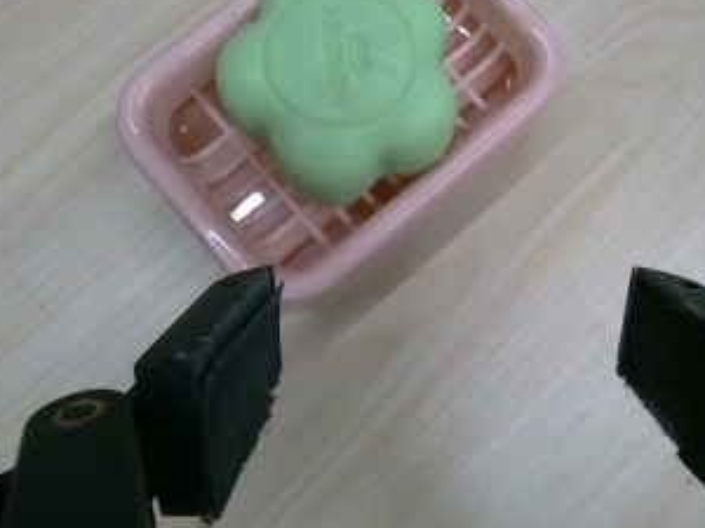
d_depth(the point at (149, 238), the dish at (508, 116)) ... 3.4 cm
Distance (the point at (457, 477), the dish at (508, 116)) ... 11.8 cm
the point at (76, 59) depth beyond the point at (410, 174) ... 4.7 cm
